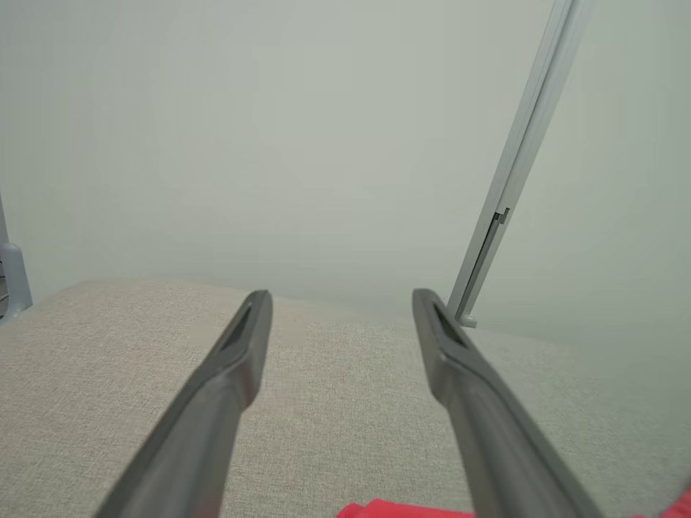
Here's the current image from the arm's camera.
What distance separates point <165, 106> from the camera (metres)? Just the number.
0.630
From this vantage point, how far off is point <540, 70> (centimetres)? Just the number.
62.8
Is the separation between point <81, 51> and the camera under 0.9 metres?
Yes.
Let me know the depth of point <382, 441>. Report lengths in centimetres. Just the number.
27.8
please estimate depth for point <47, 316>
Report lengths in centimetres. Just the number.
37.5
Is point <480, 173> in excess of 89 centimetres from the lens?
No.
